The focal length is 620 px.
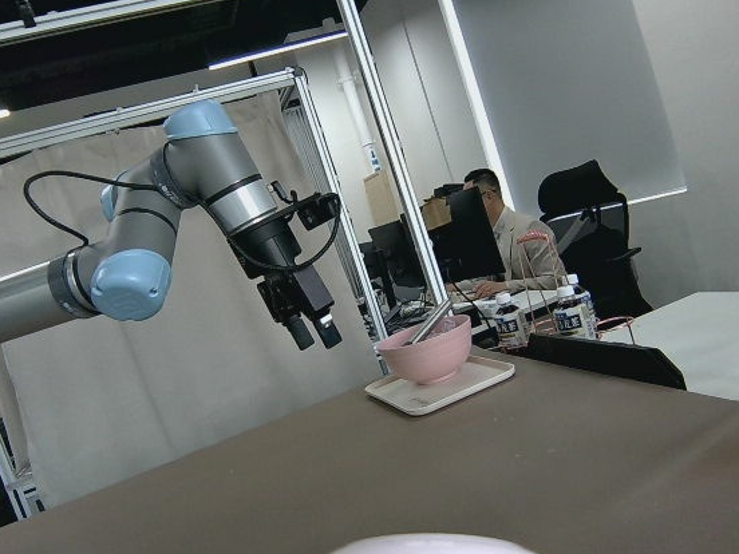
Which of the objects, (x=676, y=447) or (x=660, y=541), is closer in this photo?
(x=660, y=541)

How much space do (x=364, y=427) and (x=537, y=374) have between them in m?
0.31

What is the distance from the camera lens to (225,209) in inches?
29.79

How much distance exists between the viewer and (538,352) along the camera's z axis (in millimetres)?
1143

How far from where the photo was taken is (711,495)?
548 mm

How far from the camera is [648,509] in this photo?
55.9cm

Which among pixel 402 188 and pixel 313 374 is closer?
pixel 402 188

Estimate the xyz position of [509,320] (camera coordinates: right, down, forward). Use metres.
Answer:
(0.289, 0.090, 1.272)

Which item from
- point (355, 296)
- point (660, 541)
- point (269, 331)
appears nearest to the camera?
point (660, 541)

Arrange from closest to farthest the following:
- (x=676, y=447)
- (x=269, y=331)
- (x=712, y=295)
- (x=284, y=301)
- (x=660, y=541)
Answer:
(x=660, y=541)
(x=676, y=447)
(x=284, y=301)
(x=712, y=295)
(x=269, y=331)

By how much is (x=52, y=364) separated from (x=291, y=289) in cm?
132.4

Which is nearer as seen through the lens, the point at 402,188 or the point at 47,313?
the point at 47,313

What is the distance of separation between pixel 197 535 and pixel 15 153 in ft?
4.84

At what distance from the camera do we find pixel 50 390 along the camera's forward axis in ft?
5.86

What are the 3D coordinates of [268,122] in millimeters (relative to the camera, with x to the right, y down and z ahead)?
(-327, -500, 2014)

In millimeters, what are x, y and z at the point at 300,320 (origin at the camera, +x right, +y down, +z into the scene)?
(-91, 57, 815)

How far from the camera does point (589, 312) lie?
3.778ft

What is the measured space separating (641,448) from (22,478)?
1.79 metres

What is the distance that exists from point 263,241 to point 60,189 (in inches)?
53.38

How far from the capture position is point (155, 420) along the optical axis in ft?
5.93

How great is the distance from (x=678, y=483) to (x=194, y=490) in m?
0.76

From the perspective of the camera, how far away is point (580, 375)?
3.207 feet

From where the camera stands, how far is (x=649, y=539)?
0.52m
